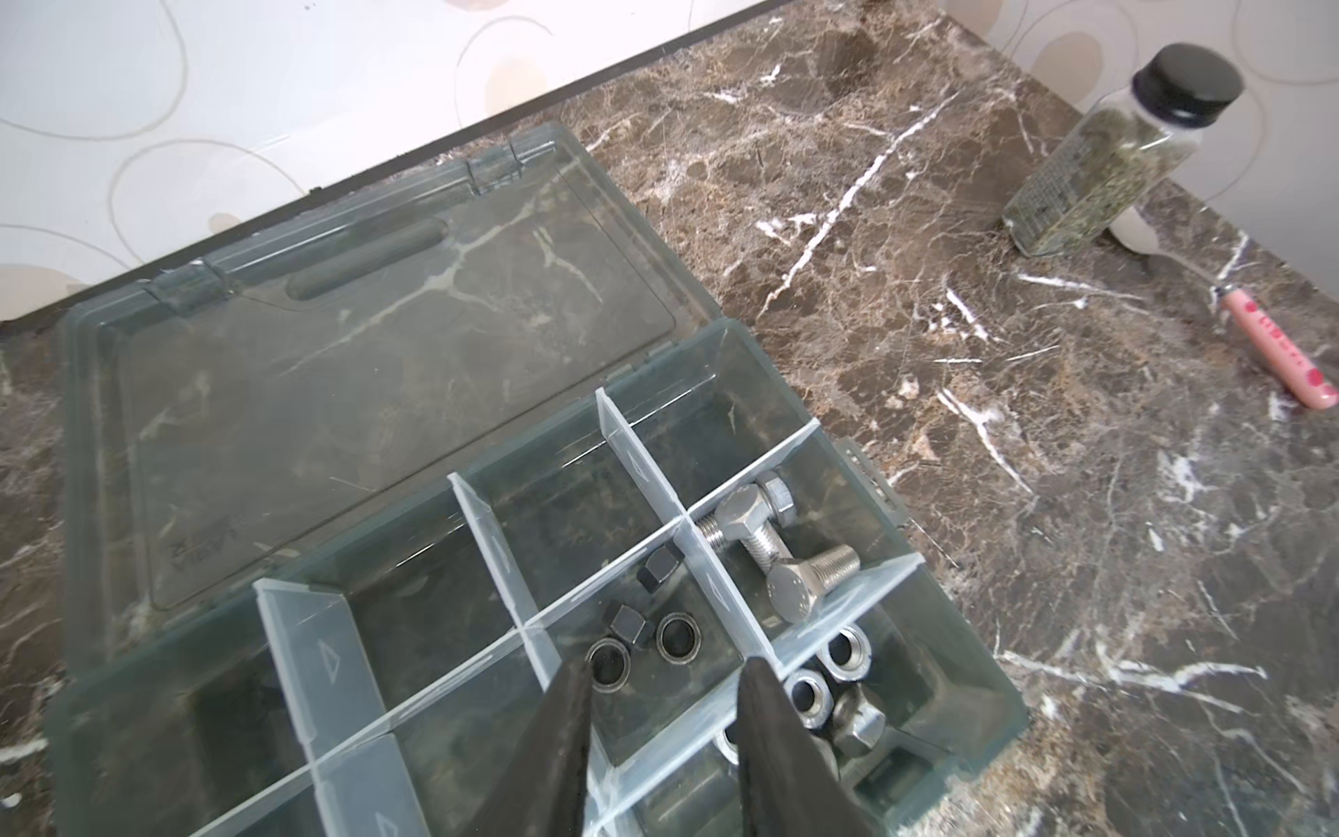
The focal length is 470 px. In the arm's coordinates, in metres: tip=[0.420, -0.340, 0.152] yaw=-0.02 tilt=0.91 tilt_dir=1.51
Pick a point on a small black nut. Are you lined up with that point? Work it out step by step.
Small black nut: pixel (630, 626)
Where the gripper would land, going straight down: (645, 671)
Gap right in the image ≈ -0.006 m
Gap up in the image ≈ 0.017 m
Image right, in the arm's axes = (cos(yaw), sin(yaw)) = (cos(-0.02), sin(-0.02)) = (1.000, -0.020)
Image up, in the arm's axes = (-sin(yaw), cos(yaw)) = (0.020, 1.000)
Move = gap right × image right + gap up × image up = -0.006 × (1.000, -0.020) + 0.017 × (0.020, 1.000) = (-0.006, 0.017) m
New position = tip + move = (0.420, -0.340) + (-0.006, 0.017) = (0.414, -0.323) m
Distance to move = √((-0.006)² + 0.017²) = 0.018 m
Lined up (within 0.02 m)? 0.018 < 0.02, so yes
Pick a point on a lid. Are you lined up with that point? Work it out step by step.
Lid: pixel (286, 381)
Where the gripper would land, going straight down: (645, 671)
Gap right in the image ≈ -0.200 m
Gap up in the image ≈ 0.135 m
Image right, in the arm's axes = (cos(yaw), sin(yaw)) = (cos(-0.02), sin(-0.02)) = (1.000, -0.020)
Image up, in the arm's axes = (-sin(yaw), cos(yaw)) = (0.020, 1.000)
Move = gap right × image right + gap up × image up = -0.200 × (1.000, -0.020) + 0.135 × (0.020, 1.000) = (-0.197, 0.139) m
New position = tip + move = (0.420, -0.340) + (-0.197, 0.139) = (0.223, -0.201) m
Distance to move = √((-0.197)² + 0.139²) = 0.241 m
Lined up (within 0.02 m)? 0.241 ≥ 0.02, so no
